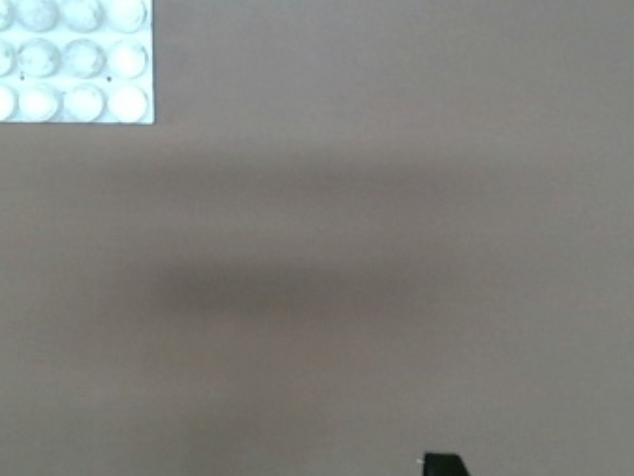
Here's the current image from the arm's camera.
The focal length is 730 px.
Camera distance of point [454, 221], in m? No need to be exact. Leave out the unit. 0.57
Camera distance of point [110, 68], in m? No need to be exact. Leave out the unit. 0.51
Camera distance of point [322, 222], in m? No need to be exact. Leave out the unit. 0.57
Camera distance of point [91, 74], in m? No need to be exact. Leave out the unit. 0.51
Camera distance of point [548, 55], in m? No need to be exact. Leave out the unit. 0.54
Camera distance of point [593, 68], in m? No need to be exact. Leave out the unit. 0.55
